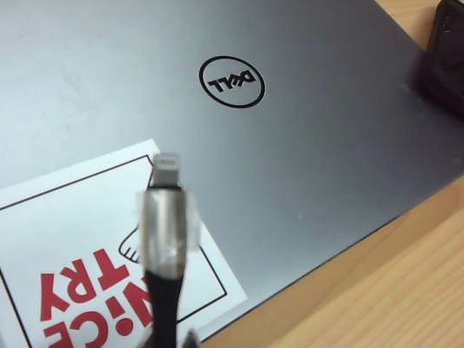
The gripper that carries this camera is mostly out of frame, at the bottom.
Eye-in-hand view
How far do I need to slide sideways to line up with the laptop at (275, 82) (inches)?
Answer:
Right 1.9 in.
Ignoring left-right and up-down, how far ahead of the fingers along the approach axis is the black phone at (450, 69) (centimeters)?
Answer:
22.4 cm.
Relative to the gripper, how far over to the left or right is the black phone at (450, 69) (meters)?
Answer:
Right 0.178 m.
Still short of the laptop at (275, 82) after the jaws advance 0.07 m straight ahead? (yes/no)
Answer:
Yes.
